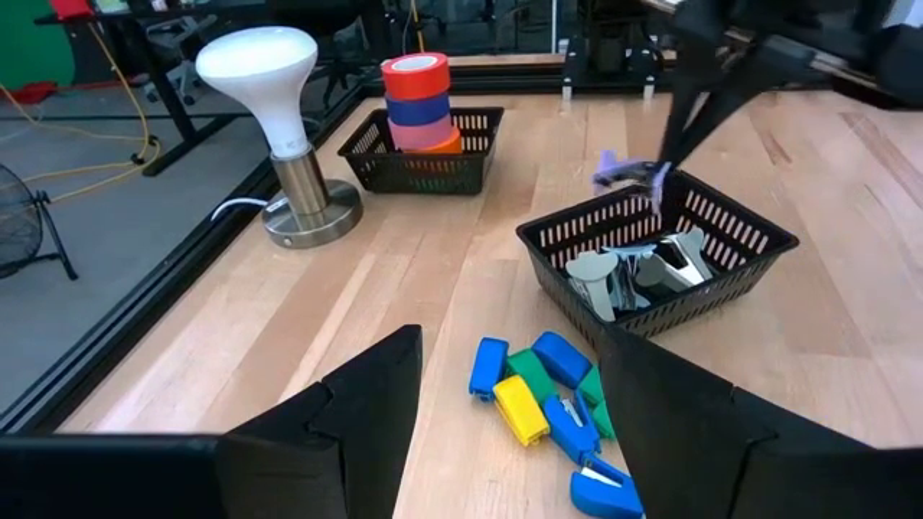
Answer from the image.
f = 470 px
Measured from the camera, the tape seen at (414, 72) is 42.6 centimeters away.
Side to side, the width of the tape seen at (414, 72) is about 6.1 centimeters.
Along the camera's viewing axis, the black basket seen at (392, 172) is 48.4 centimeters out.
